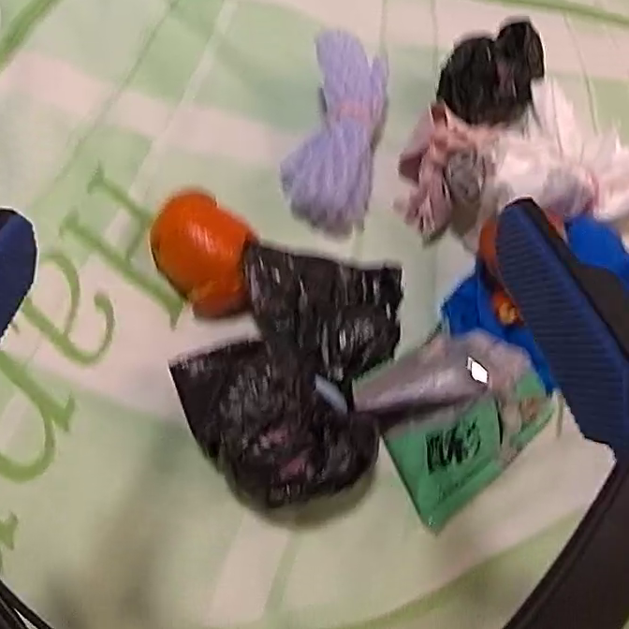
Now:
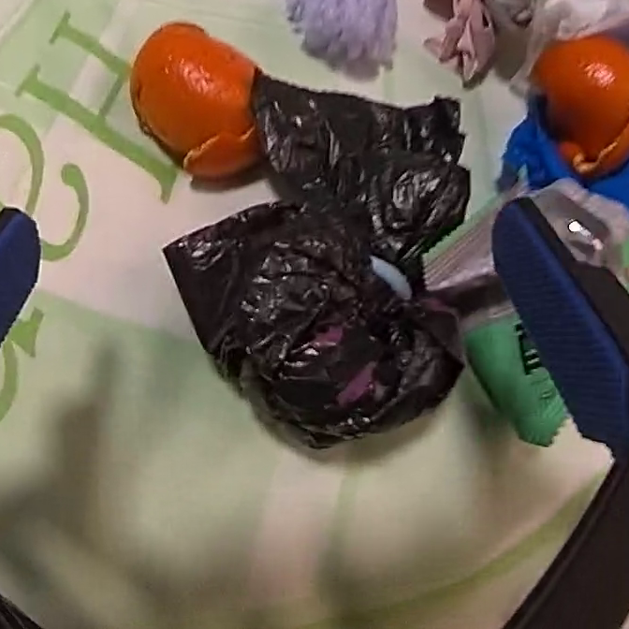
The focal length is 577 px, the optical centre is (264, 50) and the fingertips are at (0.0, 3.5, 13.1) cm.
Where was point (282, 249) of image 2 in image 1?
[250, 371]
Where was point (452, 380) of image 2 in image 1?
[361, 470]
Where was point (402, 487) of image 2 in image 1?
[332, 546]
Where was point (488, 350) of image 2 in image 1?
[404, 451]
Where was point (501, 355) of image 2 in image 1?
[412, 456]
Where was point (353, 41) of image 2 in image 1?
[330, 208]
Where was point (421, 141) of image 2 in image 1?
[373, 294]
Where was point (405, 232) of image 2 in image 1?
[345, 365]
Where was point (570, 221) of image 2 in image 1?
[470, 363]
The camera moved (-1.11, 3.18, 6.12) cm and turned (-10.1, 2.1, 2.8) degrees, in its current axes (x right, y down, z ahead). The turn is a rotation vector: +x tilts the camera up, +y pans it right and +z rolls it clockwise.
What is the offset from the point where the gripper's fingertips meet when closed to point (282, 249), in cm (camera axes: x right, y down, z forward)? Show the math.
Same point in image 1: (250, 371)
Lens distortion: large, but it has little effect on this depth
Without the rotation = (250, 371) rotated by (10.1, -2.1, -2.8) degrees = (243, 250)
Shift in x = 243 − 282 = -39 px
Pixels from centre = 243 − 264 = -21 px
Depth = (focal length × move right − pixels from centre × move ahead) / shift = (577 × (-1.11) − (-21) × 6.12) / (-39) = (-640.47 − (-128.52)) / (-39) = -511.95 / (-39) = 13.1 cm
Right of the camera ≈ 0.4 cm
Down from the camera ≈ 4.7 cm
From the fingertips = (right, down, depth) − fingertips = (0.4, 4.7, 13.1) − (0.0, 3.5, 13.1) = (0.4, 1.2, 0.0) cm
Between the fingers? maybe
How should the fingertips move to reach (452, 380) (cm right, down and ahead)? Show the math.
Same point in image 1: (361, 470)
Lens distortion: large, but it has little effect on this depth
Without the rotation = (361, 470) rotated by (10.1, -2.1, -2.8) degrees = (347, 325)
Shift in x = 347 − 452 = -105 px
Pixels from centre = 347 − 264 = 83 px
Depth = (focal length × move right − pixels from centre × move ahead) / shift = (577 × (-1.11) − 83 × 6.12) / (-105) = (-640.47 − 507.96) / (-105) = -1148.43 / (-105) = 10.9 cm
Right of the camera ≈ 4.3 cm
Down from the camera ≈ 7.4 cm
From the fingertips = (right, down, depth) − fingertips = (4.3, 7.4, 10.9) − (0.0, 3.5, 13.1) = (4.3, 3.9, -2.2) cm
Between the fingers? no
